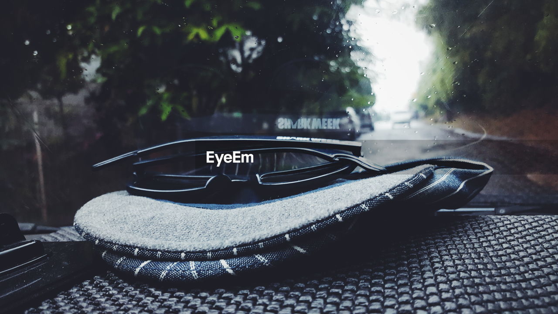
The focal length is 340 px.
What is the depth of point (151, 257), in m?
0.15
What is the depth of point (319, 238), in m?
0.14
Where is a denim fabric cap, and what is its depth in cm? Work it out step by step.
Pixel: (258, 223)
Opposite edges: (99, 248), (484, 184)
Span in the image = √((484 − 99)² + (248 − 184)²) = 390 px
Real span ≈ 17.6 cm
Distance = focal length × real span ÷ span in the image = 340 × 17.6 ÷ 390 = 15.3 cm
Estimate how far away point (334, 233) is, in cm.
13.9
